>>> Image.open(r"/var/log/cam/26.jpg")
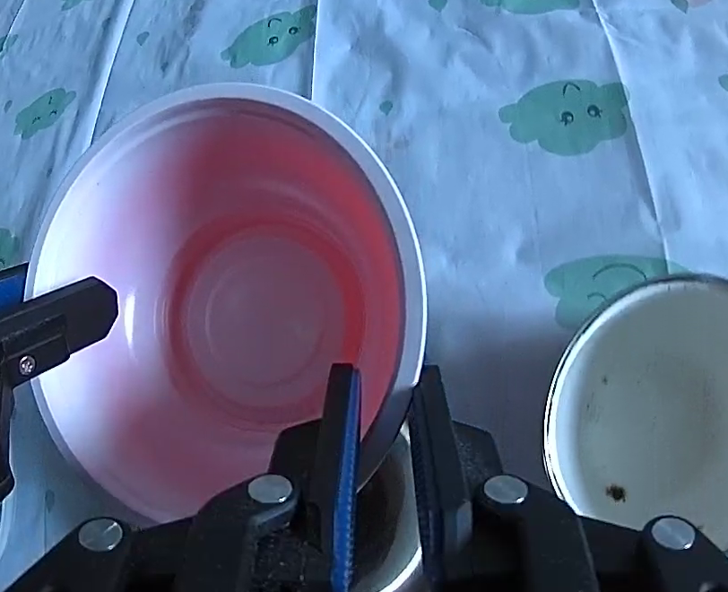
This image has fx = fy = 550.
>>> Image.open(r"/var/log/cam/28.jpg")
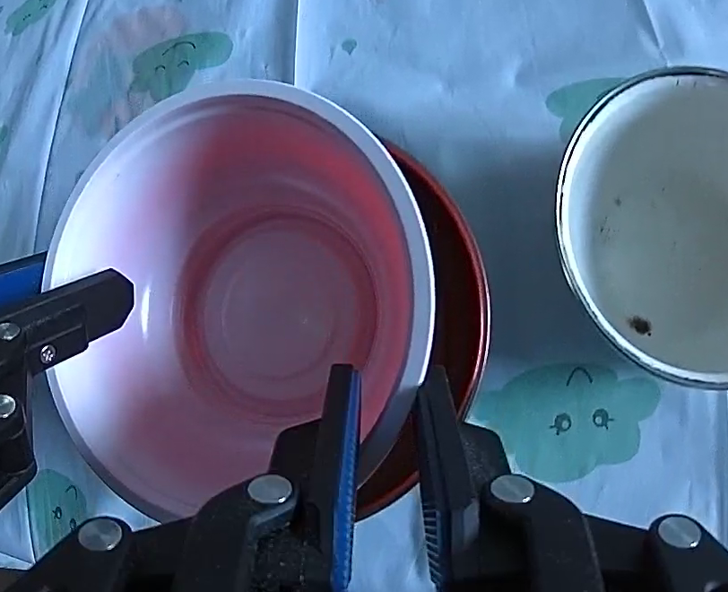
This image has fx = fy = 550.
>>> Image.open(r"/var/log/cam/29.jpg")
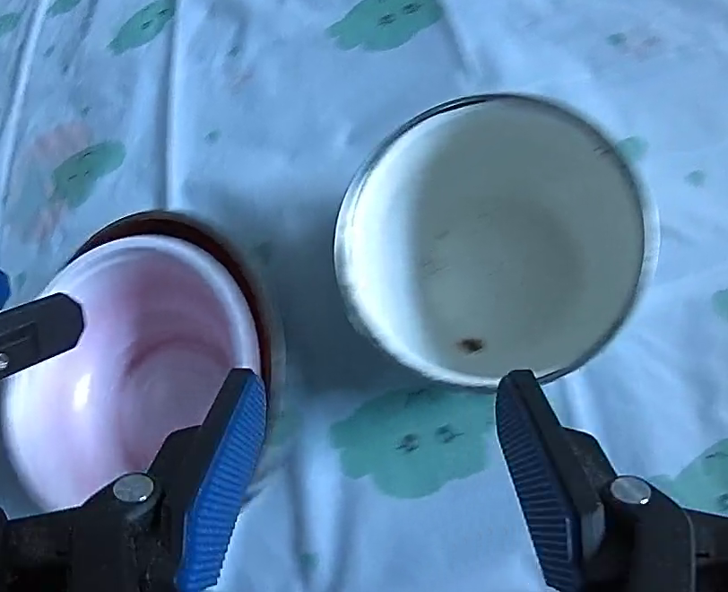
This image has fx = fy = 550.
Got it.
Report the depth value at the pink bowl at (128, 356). 0.240 m.
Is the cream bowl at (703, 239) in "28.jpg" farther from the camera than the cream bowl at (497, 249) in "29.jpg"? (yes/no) No.
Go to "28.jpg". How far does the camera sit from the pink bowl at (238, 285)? 0.175 m.
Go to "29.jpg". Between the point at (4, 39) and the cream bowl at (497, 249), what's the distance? 0.514 m.
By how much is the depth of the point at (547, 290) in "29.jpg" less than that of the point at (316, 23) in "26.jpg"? 0.098 m.
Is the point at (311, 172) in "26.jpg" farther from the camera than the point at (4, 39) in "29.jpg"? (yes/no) No.
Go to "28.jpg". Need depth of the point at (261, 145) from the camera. 0.148 m.
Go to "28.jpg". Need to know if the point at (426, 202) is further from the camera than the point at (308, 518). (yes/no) Yes.
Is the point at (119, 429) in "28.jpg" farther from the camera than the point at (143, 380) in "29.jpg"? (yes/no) No.
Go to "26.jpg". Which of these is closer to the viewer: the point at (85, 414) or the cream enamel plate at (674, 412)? The point at (85, 414).
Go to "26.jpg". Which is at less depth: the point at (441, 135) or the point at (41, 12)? The point at (441, 135).
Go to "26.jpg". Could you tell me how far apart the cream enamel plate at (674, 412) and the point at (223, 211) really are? 0.195 m.
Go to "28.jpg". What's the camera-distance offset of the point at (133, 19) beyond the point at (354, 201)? 0.145 m.
